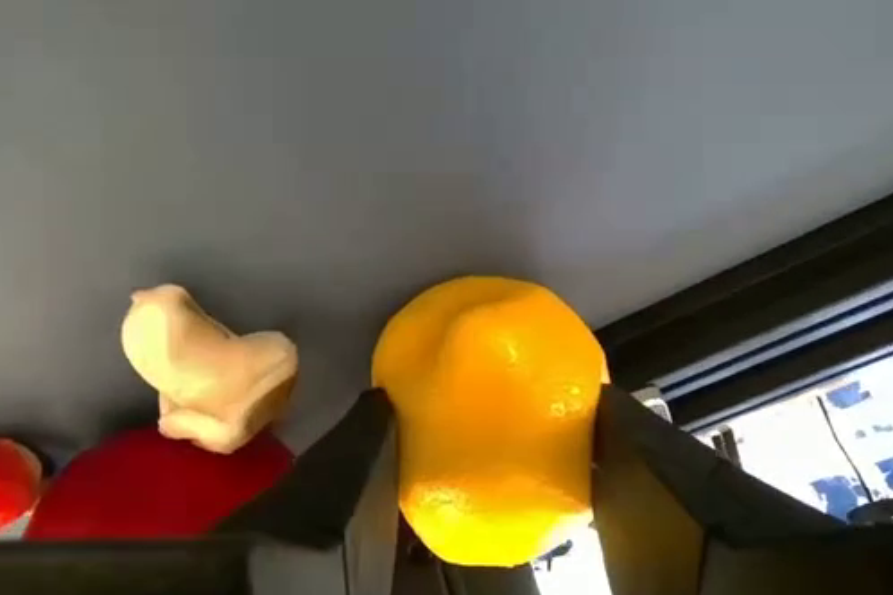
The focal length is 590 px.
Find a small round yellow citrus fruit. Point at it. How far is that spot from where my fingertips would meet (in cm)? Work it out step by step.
Where the fingertips would meet: pixel (471, 421), depth ~ 10.9 cm
Small round yellow citrus fruit: pixel (490, 422), depth ~ 9.2 cm
Forward = object depth - fingertip depth = 9.2 - 10.9 = -1.7 cm
Right of the fingertips ~ 0.1 cm
Down from the fingertips ~ -0.3 cm
Total distance = sqrt(forward**2 + right**2 + down**2) = sqrt((-1.7)**2 + 0.1**2 + (-0.3)**2) = 1.7 cm
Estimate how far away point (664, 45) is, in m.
0.09
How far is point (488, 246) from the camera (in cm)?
11.4
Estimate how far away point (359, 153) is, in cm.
8.8
